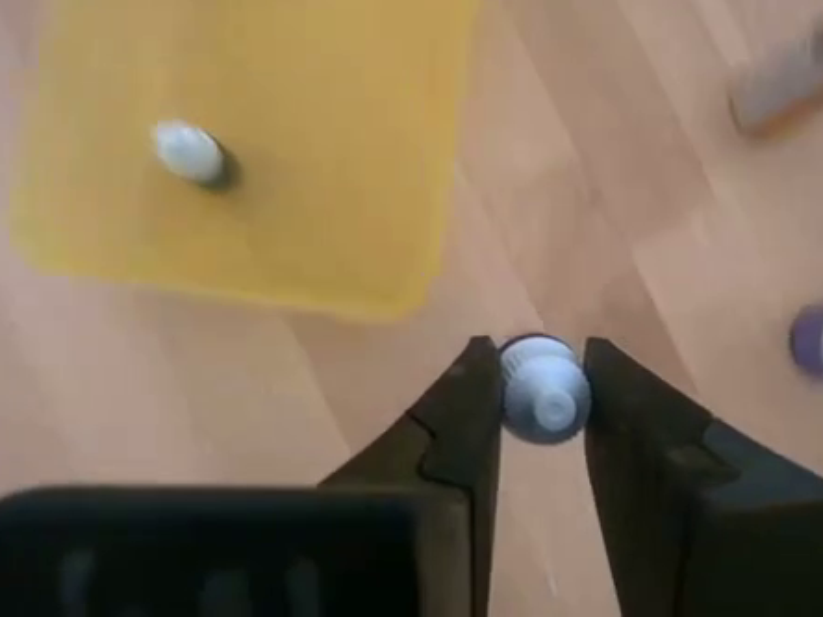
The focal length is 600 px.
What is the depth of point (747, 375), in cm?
25.5
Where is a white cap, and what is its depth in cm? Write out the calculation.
Position in the image: (542, 401)
Opposite edges: (542, 335), (548, 443)
Apparent size = sqrt((548 - 542)^2 + (443 - 335)^2) = 108 px
Physical size ≈ 1.7 cm
Depth = focal length * physical size / apparent size = 600 * 1.7 / 108 = 9.4 cm
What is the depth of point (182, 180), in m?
0.235
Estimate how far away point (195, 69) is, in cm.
23.8
